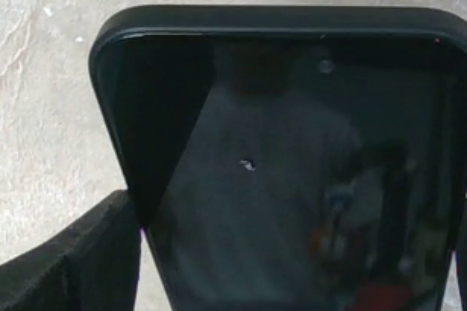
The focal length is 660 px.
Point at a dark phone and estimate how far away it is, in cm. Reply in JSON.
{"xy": [293, 113], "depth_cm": 12.8}
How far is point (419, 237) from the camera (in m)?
0.15
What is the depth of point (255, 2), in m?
0.19
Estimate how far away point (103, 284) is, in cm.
11.5
